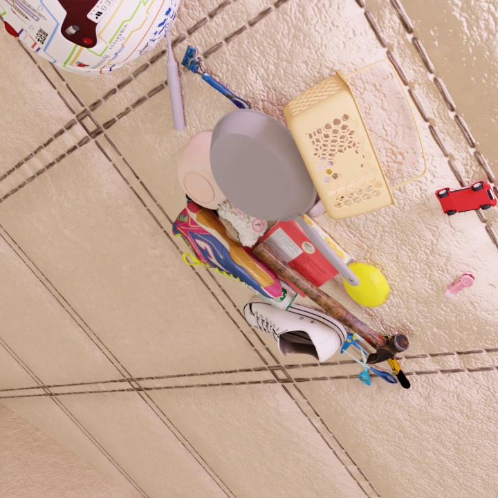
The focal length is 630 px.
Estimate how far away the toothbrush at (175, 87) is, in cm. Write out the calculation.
Edges: (167, 31), (180, 131)
True size parallel to the image plane ≈ 17.1 cm
Size in the image = sqrt((180 - 167)^2 + (131 - 31)^2) = 101 px
Depth = focal length * true size / size in the image = 630 * 17.1 / 101 = 106.7 cm
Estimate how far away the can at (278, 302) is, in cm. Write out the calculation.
Edges: (255, 290), (287, 310)
True size parallel to the image plane ≈ 7.2 cm
Size in the image = sqrt((287 - 255)^2 + (310 - 290)^2) = 38 px
Depth = focal length * true size / size in the image = 630 * 7.2 / 38 = 119.4 cm
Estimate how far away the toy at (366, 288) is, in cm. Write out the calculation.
Edges: (344, 285), (389, 285)
True size parallel to the image plane ≈ 8.1 cm
Size in the image = 389 - 344 = 45 px
Depth = focal length * true size / size in the image = 630 * 8.1 / 45 = 113.4 cm
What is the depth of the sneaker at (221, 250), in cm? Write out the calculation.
Edges: (186, 203), (279, 297)
True size parallel to the image plane ≈ 24.8 cm
Size in the image = sqrt((279 - 186)^2 + (297 - 203)^2) = 132 px
Depth = focal length * true size / size in the image = 630 * 24.8 / 132 = 118.4 cm
